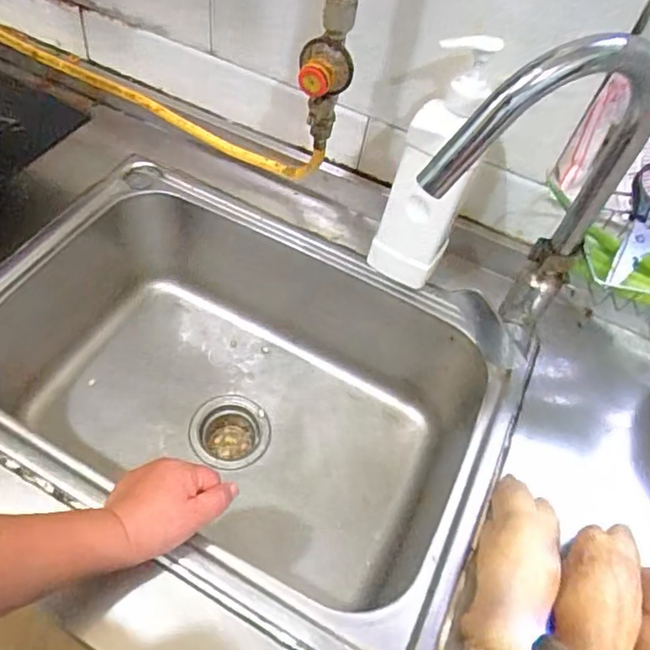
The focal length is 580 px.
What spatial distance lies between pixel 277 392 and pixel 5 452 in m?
0.395

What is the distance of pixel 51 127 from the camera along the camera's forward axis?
680mm

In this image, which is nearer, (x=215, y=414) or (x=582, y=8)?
(x=582, y=8)

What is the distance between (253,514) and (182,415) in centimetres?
15.9

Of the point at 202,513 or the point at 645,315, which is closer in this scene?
the point at 202,513

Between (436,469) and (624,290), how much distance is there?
350 millimetres

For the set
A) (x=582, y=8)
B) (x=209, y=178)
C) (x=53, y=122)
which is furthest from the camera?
(x=209, y=178)

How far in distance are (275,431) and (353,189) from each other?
0.352 m

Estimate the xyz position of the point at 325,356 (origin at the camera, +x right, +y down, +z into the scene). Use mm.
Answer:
(-2, 46, 882)

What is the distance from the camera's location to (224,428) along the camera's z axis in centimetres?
85.1

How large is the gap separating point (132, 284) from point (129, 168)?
18.7cm

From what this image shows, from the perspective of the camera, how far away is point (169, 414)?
784mm

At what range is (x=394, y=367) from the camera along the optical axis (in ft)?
2.772

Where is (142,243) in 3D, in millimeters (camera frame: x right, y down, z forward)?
(-272, -122, 847)

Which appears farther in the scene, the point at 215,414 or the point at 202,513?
the point at 215,414

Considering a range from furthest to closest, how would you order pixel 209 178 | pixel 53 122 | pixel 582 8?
pixel 209 178, pixel 53 122, pixel 582 8

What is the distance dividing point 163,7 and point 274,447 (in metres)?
0.600

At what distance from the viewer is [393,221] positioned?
684 millimetres

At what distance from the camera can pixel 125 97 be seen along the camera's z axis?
811mm

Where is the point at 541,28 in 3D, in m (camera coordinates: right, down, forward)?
(0.190, -0.262, 0.517)

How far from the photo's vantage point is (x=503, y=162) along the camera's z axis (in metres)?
0.671

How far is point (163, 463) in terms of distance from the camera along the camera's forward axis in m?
0.516

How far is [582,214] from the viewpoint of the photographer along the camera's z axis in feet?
1.749
